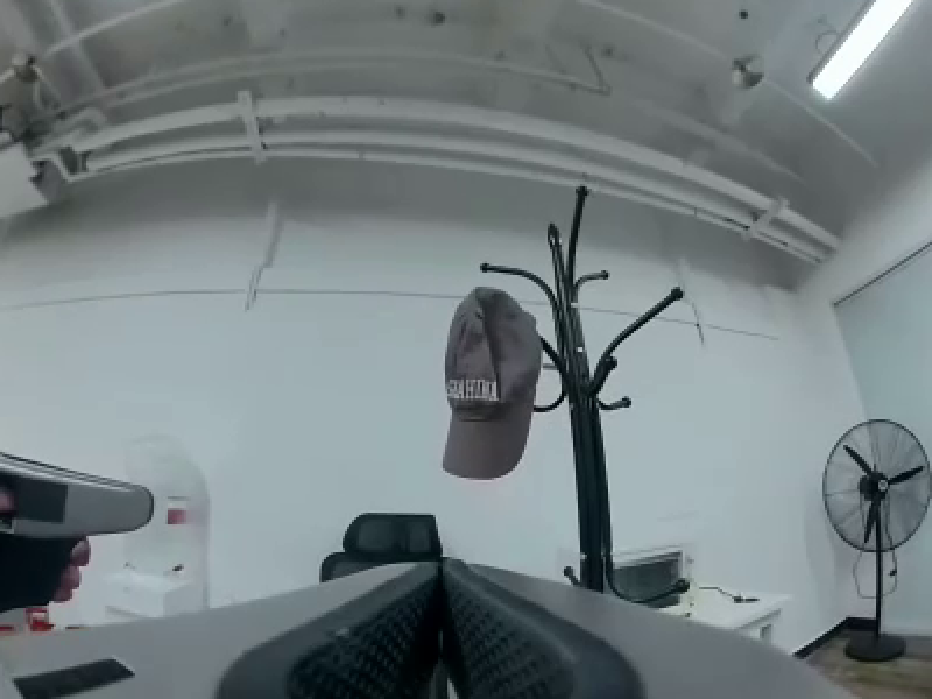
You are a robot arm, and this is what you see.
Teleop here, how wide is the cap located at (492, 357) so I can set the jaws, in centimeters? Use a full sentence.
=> Side to side, the width of the cap located at (492, 357) is about 12.8 centimeters.
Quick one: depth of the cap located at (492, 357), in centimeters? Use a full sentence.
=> The estimated depth of the cap located at (492, 357) from the camera is 49.7 centimeters.
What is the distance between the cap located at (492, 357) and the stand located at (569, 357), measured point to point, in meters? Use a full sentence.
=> The cap located at (492, 357) and the stand located at (569, 357) are 0.209 meters apart.
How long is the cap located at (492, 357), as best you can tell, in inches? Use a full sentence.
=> In real life, the cap located at (492, 357) is about 11.5 inches long.
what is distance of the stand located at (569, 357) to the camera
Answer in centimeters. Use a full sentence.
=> In camera coordinates, the stand located at (569, 357) has a depth of 62.6 centimeters.
